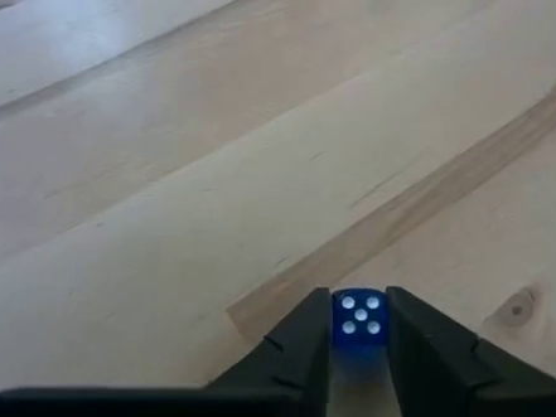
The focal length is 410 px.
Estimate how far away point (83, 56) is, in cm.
13.5
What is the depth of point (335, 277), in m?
0.12
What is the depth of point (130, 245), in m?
0.11
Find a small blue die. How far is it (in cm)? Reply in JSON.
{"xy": [359, 302], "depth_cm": 10.6}
